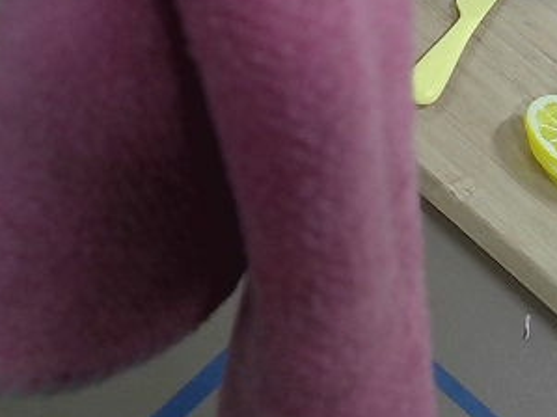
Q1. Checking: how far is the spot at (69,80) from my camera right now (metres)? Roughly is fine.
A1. 0.09 m

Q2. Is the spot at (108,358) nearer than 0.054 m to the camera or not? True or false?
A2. false

